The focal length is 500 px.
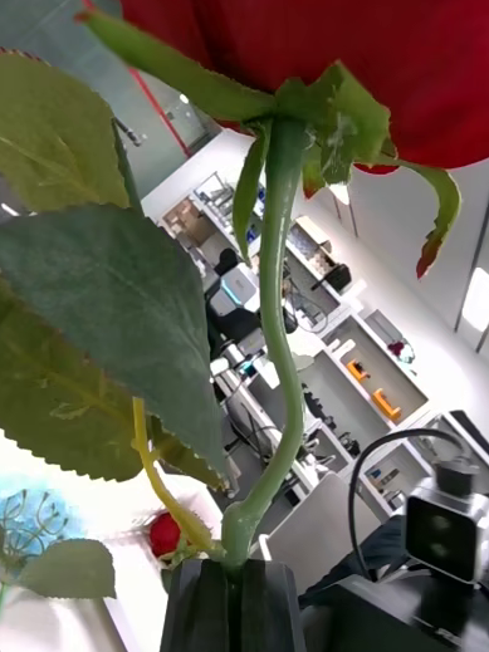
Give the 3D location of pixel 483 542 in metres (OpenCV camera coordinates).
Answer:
(0.123, 0.112, 0.253)

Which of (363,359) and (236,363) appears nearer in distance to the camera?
(236,363)

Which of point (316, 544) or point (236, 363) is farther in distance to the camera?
point (236, 363)

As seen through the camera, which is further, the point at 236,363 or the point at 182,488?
the point at 236,363

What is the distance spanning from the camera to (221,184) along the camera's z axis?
7309 mm

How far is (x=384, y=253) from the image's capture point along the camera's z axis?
6.170 meters

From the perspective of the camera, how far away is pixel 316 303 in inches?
251.40

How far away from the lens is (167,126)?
24.222 feet

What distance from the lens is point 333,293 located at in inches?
250.86

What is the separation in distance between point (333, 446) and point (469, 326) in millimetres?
2008

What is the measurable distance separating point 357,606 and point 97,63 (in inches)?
289.41

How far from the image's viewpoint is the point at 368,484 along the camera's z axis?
566.3 centimetres

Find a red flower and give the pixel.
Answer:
[352, 14]

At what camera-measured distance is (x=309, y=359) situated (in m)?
3.146

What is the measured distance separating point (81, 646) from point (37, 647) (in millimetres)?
64

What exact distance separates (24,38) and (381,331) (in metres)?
5.435

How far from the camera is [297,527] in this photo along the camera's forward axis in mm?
1548

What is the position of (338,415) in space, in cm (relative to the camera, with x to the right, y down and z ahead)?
(114.6, 109.0, 602.0)
